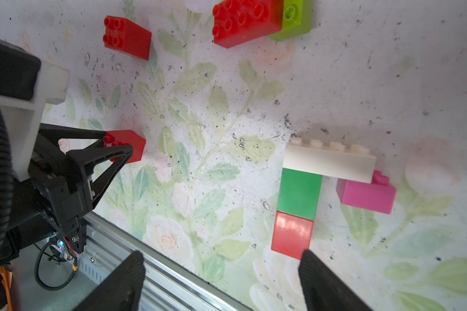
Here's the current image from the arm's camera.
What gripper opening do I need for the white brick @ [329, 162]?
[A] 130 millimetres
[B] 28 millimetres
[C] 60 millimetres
B
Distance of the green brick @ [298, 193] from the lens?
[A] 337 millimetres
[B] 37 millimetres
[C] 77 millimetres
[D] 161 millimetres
D
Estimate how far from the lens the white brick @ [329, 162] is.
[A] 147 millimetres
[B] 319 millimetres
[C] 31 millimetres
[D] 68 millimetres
A
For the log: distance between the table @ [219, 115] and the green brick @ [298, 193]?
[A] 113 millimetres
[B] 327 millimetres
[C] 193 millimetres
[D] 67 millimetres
A
